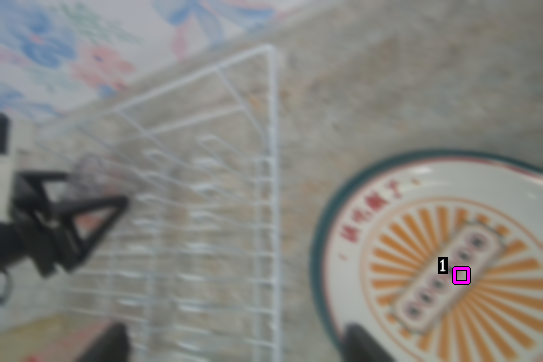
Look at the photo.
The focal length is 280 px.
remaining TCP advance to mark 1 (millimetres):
83
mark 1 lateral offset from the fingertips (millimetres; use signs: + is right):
162
